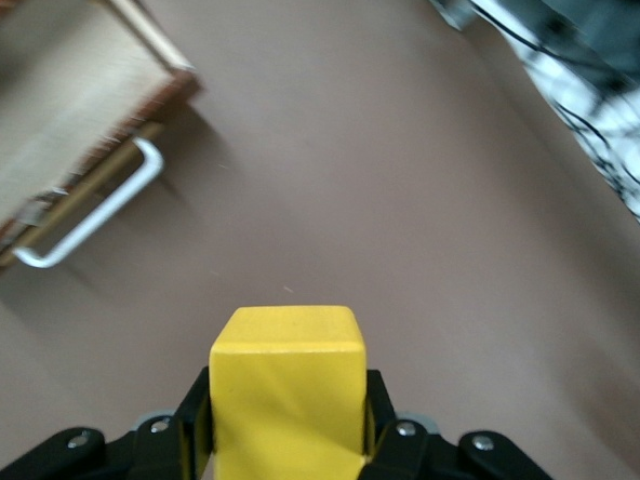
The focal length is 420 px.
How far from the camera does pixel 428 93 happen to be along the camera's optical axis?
1.921ft

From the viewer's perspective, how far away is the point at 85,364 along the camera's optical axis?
0.57 m

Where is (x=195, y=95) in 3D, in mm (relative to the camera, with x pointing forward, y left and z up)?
(408, 122, 141)

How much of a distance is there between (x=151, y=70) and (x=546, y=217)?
56.2 cm

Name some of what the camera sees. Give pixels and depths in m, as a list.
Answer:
- block [288,395]: 0.131 m
- drawer handle [89,222]: 0.409 m

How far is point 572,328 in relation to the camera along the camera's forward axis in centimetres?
63.5

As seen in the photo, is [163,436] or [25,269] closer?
[163,436]

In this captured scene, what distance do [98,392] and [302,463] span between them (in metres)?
0.55

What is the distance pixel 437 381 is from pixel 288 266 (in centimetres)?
28.1

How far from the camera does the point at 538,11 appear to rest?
0.52 m

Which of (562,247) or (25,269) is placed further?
(562,247)

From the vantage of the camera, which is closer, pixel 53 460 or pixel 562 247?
pixel 53 460

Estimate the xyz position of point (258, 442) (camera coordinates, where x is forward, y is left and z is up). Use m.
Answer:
(0.132, 0.019, -0.064)

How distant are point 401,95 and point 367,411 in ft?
1.72

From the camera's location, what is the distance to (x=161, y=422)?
12.0 centimetres

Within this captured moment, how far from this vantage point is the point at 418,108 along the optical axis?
1.922 ft

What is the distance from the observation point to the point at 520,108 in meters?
0.60

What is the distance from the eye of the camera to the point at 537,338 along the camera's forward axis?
631 millimetres
